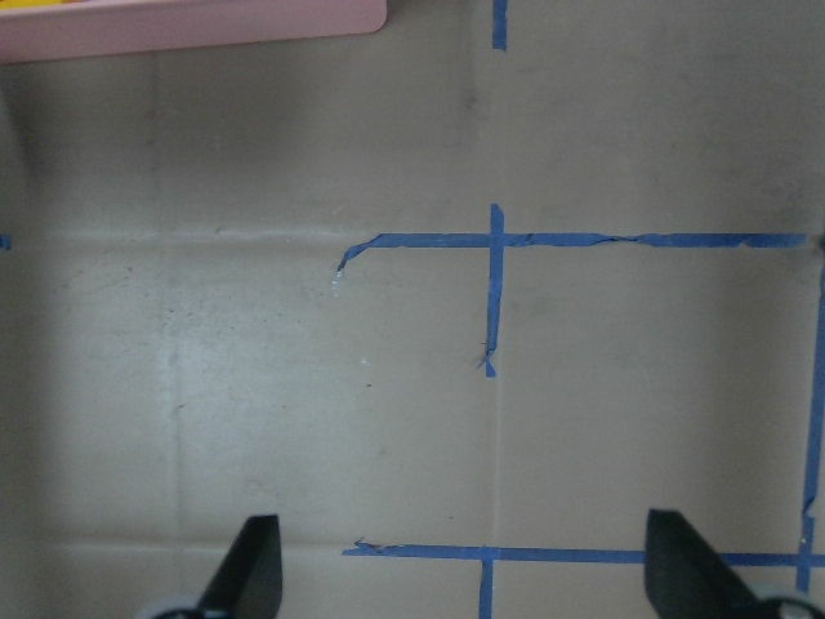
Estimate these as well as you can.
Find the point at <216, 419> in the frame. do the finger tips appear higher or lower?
Lower.
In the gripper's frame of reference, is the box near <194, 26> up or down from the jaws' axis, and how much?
Up: 215 mm.
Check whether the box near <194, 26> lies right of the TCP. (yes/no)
No.
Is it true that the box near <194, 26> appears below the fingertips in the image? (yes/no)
No.
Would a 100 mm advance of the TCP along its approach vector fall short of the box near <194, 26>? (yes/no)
Yes.
